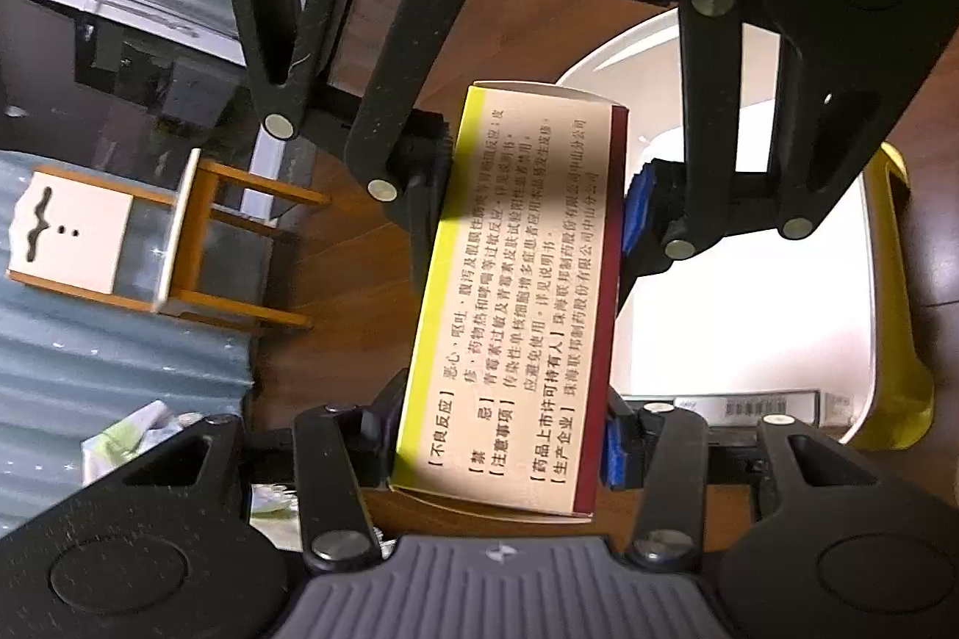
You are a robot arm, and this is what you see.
A gripper closing on the long medicine box @ (518, 306) needs an opening of about 42 mm.
The white tray @ (796, 328) appears at a camera distance of 330 mm.
Weighing the long medicine box @ (518, 306) against the small wooden stool @ (197, 239) for camera distance, the nearer is the long medicine box.
